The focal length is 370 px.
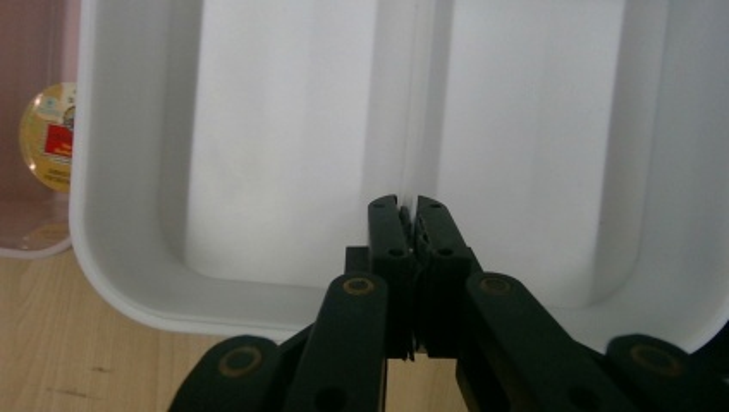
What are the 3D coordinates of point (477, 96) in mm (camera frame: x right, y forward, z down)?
(59, 197, -58)

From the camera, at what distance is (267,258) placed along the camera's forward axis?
0.198m

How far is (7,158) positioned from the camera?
24.5 cm

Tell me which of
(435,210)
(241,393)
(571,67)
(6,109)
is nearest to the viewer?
(241,393)

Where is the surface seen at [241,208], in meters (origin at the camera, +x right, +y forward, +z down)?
(-0.065, 0.198, 0.001)

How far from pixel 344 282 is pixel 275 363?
2.2cm

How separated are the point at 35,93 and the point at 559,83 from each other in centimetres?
33.1

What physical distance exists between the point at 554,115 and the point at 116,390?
0.336 metres

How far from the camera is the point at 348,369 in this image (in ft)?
0.176

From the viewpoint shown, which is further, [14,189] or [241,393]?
[14,189]

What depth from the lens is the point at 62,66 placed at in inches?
9.96

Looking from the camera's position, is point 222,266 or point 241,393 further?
point 222,266

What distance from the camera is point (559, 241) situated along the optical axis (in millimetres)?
199

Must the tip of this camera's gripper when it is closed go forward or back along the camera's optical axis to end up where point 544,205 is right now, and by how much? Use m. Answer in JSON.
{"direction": "forward", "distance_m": 0.085}

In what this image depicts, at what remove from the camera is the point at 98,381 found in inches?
10.33

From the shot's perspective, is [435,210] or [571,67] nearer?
[435,210]

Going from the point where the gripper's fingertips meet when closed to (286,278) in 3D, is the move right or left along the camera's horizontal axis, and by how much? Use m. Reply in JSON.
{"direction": "left", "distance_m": 0.051}

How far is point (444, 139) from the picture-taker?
198 millimetres

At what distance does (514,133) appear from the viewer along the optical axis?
198 millimetres

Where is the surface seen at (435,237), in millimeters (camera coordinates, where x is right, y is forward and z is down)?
(17, 87, 7)

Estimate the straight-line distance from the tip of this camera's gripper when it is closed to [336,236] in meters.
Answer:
0.087

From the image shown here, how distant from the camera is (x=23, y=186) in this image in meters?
0.248

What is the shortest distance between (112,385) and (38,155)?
0.164 m

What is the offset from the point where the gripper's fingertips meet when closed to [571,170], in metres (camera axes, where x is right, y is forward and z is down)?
(0.101, 0.084, -0.026)

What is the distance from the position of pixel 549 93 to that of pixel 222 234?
18.9cm

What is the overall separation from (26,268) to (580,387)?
1.124 feet

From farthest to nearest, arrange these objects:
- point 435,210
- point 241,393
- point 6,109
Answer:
point 6,109
point 435,210
point 241,393
